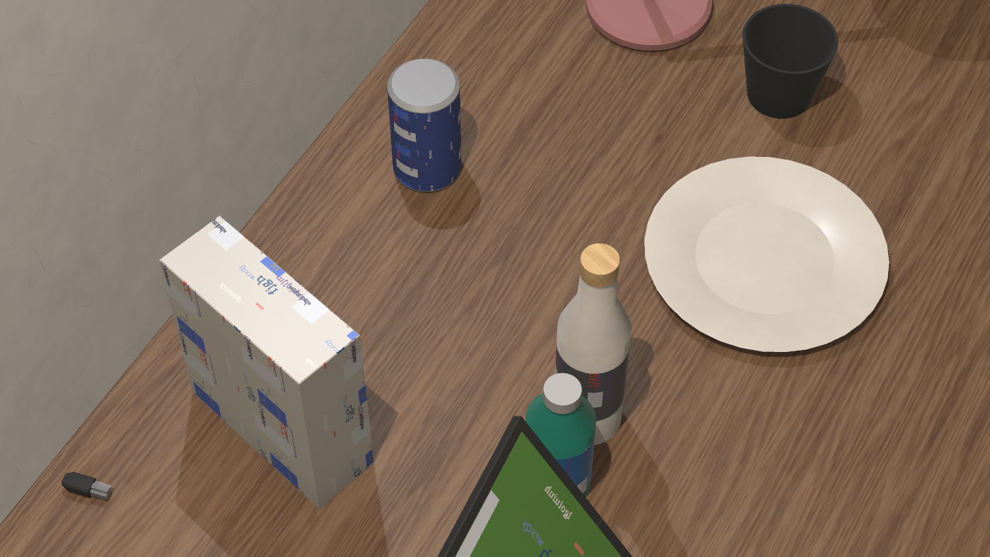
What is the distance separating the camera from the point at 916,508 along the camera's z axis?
1505mm

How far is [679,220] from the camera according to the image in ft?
5.480

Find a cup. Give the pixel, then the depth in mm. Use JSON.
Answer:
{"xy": [788, 50], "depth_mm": 1772}

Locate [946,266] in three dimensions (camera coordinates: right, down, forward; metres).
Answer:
(0.418, -0.011, 1.653)

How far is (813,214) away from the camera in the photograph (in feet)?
5.515

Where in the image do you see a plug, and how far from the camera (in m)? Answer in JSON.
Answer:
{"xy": [86, 485], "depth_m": 1.501}

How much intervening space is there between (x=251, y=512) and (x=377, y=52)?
1.283 meters

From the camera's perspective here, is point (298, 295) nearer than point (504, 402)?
Yes

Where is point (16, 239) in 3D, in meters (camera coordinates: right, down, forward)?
(-0.534, -0.043, 1.992)

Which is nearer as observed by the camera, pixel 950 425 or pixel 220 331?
pixel 220 331

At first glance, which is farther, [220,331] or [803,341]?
[803,341]

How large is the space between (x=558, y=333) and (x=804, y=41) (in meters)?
0.490

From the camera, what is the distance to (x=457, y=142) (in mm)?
1671

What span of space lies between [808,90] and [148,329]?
103.1 centimetres

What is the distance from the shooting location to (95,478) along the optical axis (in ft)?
4.949

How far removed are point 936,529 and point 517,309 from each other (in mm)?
415

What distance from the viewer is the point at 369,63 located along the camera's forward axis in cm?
265.7

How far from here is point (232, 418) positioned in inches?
60.18

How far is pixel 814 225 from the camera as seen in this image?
1.675 m
